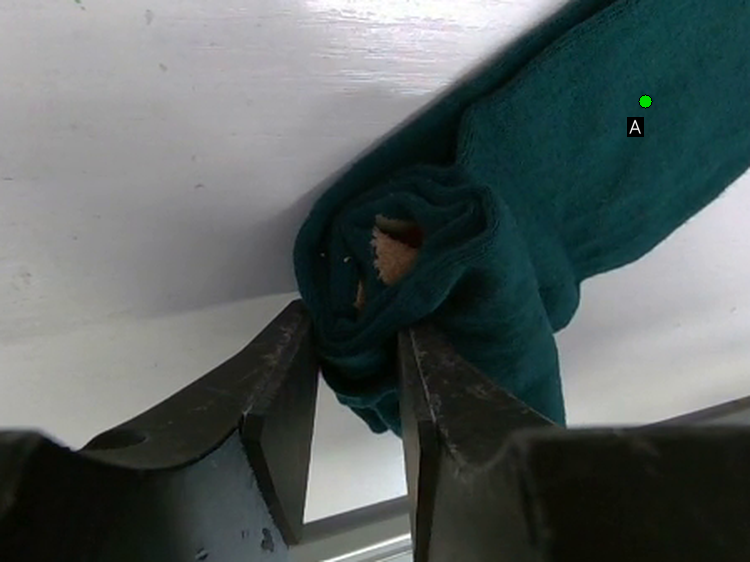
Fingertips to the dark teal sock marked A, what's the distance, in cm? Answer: 8.3 centimetres from the fingertips.
